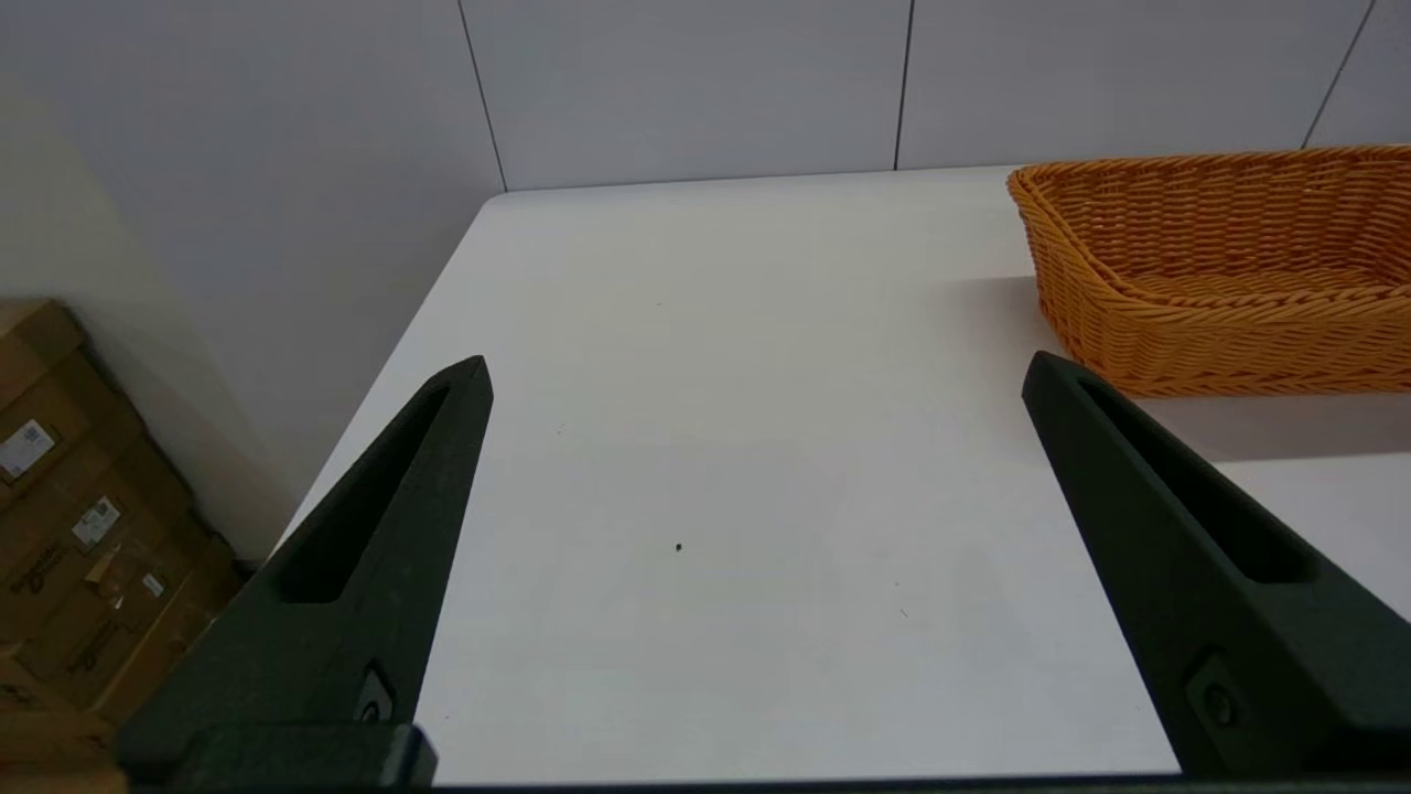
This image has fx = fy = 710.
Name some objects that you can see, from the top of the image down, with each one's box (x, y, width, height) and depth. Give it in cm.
brown wicker basket: [1008, 147, 403, 249], 51.4 cm
brown cardboard box: [0, 300, 83, 108], 75.9 cm
brown cardboard box: [0, 351, 120, 157], 77.6 cm
brown cardboard box: [0, 440, 190, 200], 89.8 cm
brown cardboard box: [90, 537, 150, 188], 102.8 cm
brown cardboard box: [0, 711, 115, 52], 84.8 cm

